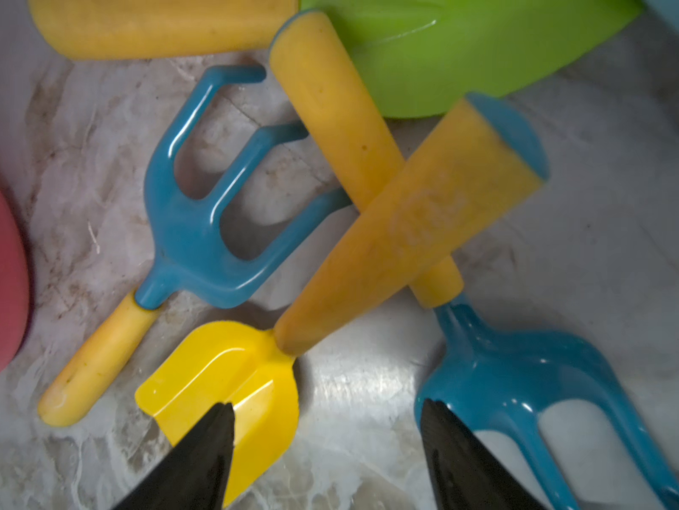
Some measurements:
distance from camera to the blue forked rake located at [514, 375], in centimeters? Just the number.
10.9
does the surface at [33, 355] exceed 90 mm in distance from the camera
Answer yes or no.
Yes
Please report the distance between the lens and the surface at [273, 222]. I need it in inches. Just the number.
5.2
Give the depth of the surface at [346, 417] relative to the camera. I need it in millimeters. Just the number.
135
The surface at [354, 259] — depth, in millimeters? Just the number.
82
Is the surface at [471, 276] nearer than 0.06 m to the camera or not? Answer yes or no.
No
